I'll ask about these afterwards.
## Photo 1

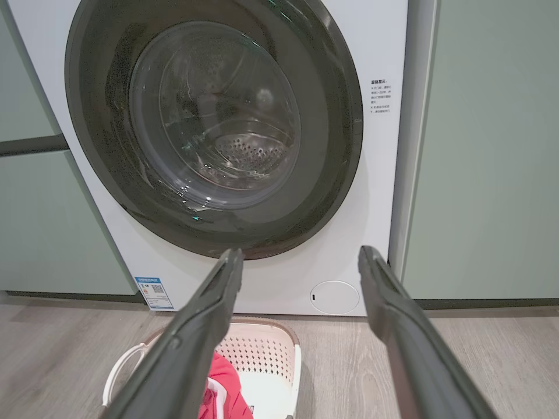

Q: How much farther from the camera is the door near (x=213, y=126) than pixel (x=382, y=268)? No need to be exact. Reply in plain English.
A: The distance from the camera to the door near (x=213, y=126) exceeds that to pixel (x=382, y=268) by 0.43 m.
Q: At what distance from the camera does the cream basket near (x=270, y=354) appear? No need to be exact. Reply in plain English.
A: The cream basket near (x=270, y=354) appears at a camera distance of 0.56 m.
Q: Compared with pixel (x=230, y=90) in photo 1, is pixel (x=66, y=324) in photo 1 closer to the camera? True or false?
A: false
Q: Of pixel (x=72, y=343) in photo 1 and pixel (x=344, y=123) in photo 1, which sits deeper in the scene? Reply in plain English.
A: As for pixel (x=72, y=343) in photo 1 and pixel (x=344, y=123) in photo 1, the farther away is pixel (x=72, y=343) in photo 1.
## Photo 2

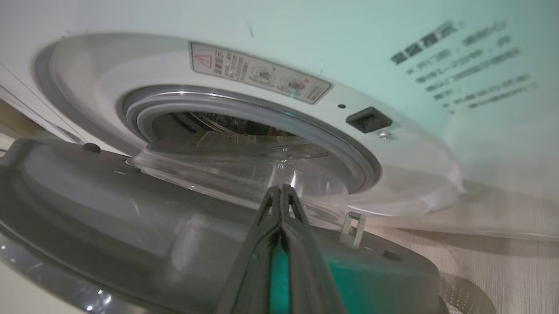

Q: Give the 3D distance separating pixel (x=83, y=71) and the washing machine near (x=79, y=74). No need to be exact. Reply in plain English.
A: From pixel (x=83, y=71) to the washing machine near (x=79, y=74) it is 0.01 m.
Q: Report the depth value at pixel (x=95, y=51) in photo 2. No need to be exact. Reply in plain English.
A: Pixel (x=95, y=51) in photo 2 sits 0.12 m from the camera.
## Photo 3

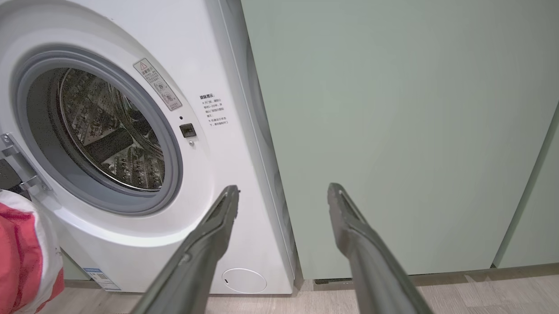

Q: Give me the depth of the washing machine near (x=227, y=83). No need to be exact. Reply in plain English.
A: The washing machine near (x=227, y=83) has a depth from the camera of 0.30 m.
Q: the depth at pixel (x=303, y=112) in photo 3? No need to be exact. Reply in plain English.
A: The distance from the camera to pixel (x=303, y=112) in photo 3 comes out to 0.32 m.
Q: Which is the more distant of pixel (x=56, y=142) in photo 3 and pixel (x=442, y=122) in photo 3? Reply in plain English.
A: Of the two, pixel (x=56, y=142) in photo 3 and pixel (x=442, y=122) in photo 3, the farther is pixel (x=56, y=142) in photo 3.
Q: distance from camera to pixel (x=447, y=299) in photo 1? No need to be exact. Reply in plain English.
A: Pixel (x=447, y=299) in photo 1 has a depth from the camera of 0.62 m.
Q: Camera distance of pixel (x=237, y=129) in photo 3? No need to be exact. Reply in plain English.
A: Measured from the camera, pixel (x=237, y=129) in photo 3 is 0.33 m away.
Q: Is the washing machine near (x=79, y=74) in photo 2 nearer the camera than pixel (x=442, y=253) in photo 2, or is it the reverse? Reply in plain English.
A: Of the washing machine near (x=79, y=74) in photo 2 and pixel (x=442, y=253) in photo 2, nearest the camera position is the washing machine near (x=79, y=74) in photo 2.
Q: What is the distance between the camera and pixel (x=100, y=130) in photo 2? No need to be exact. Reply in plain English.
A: Along the camera's viewing axis, pixel (x=100, y=130) in photo 2 is 0.27 m out.
